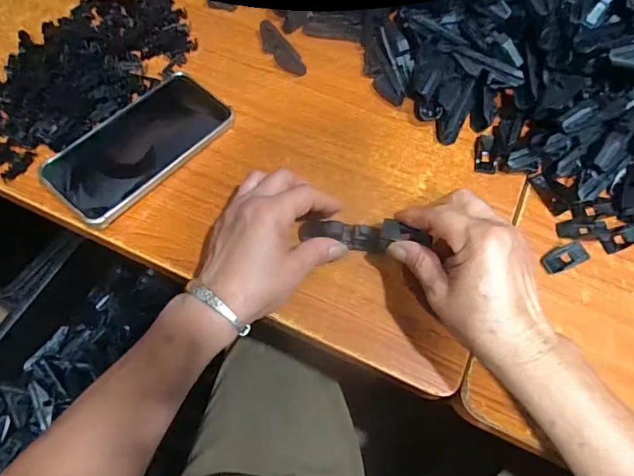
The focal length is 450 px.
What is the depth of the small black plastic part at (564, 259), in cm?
38.7
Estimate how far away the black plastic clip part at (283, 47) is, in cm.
47.0
